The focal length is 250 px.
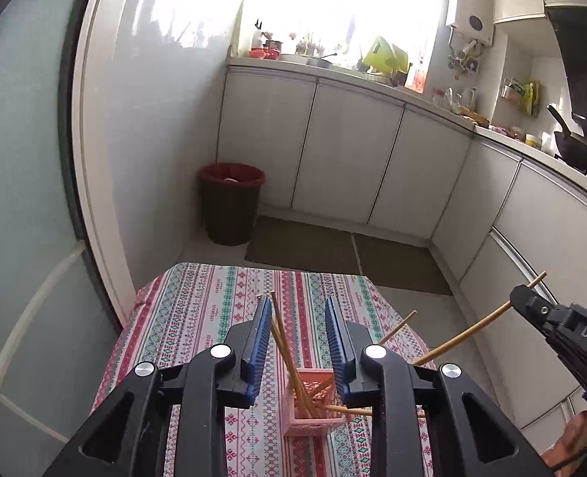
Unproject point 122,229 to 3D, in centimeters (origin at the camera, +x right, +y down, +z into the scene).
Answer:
(-41.6, -2.3, 51.1)

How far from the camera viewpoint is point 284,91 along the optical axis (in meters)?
0.941

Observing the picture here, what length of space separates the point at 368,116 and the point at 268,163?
0.503m

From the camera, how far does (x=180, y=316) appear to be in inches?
16.82

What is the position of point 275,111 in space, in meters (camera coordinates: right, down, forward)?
(-0.080, -0.552, 0.993)

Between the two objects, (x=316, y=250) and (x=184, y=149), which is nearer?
(x=184, y=149)

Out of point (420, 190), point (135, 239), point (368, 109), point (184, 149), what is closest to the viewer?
point (135, 239)

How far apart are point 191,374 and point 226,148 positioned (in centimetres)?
116.4

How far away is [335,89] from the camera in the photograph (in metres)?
0.924

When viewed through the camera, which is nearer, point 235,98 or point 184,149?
point 184,149

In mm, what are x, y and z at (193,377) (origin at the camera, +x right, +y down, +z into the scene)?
(-31, 42, 65)

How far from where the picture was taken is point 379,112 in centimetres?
95.9

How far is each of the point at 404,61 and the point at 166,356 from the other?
63.19 inches

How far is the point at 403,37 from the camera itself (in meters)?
1.156

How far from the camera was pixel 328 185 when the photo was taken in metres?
1.171

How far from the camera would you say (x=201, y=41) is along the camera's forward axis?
1.943 feet

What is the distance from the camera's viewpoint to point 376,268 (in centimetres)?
111.4

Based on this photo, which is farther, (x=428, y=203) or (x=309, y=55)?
(x=309, y=55)

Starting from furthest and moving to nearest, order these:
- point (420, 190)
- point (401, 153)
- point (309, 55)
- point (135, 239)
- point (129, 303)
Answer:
point (309, 55) → point (420, 190) → point (401, 153) → point (135, 239) → point (129, 303)

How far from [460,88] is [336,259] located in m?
1.457

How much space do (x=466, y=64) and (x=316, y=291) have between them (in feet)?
5.928

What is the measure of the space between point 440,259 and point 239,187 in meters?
1.059

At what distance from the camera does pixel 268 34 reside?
1.182m
